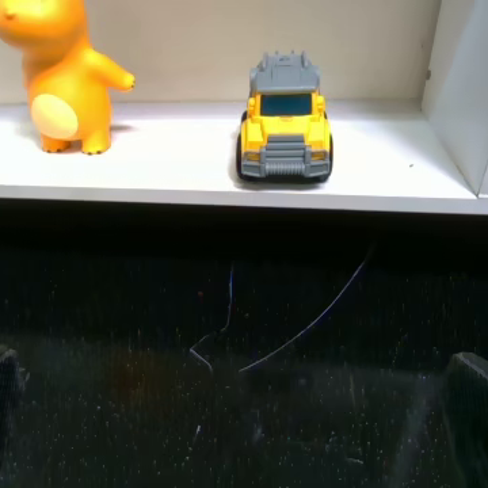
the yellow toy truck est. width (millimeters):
53
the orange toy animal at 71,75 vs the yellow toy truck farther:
orange toy animal
